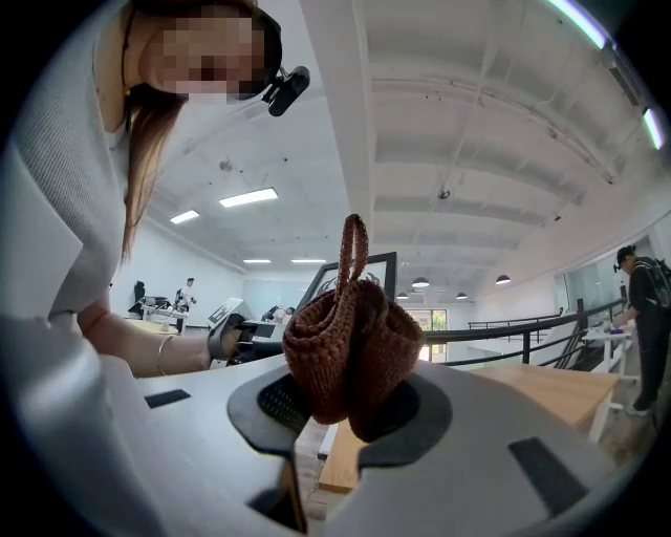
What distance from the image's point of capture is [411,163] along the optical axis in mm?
2413

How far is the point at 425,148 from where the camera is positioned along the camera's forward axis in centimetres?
207.7

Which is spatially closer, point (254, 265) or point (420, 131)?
point (420, 131)

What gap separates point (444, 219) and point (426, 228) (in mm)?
604

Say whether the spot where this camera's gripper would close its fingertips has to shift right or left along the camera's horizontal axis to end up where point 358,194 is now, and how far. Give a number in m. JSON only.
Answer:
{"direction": "right", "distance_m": 0.187}

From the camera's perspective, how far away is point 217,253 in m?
5.909

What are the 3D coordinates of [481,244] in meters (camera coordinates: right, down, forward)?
(5.101, -0.945, 4.523)

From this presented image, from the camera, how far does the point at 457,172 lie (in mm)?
2307

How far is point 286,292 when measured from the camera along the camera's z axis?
738.3 cm

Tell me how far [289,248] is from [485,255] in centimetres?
814.7

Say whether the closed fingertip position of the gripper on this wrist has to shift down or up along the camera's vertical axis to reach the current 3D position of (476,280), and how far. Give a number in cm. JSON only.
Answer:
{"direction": "down", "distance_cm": 43.5}

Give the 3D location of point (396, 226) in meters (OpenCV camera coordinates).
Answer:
(1.714, -1.346, 4.478)

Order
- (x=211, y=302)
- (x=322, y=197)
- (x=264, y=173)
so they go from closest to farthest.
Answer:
(x=264, y=173), (x=322, y=197), (x=211, y=302)

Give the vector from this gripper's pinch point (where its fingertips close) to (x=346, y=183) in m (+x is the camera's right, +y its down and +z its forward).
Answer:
(0.071, -0.824, 1.175)

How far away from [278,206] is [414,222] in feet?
12.703

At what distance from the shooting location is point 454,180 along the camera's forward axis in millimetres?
2506

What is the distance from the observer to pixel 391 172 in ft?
9.115

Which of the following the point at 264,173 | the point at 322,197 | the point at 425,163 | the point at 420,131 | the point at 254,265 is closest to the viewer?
the point at 420,131

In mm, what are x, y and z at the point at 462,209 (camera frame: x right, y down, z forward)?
(3256, -1635, 3408)

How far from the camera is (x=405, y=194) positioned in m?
3.341

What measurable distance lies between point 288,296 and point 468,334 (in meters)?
7.230

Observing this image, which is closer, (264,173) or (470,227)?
(264,173)

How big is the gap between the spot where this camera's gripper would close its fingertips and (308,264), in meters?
7.513

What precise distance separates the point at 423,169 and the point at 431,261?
442.3cm

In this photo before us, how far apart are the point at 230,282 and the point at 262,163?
6.393 meters

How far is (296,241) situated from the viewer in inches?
234.28

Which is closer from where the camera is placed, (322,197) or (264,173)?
(264,173)
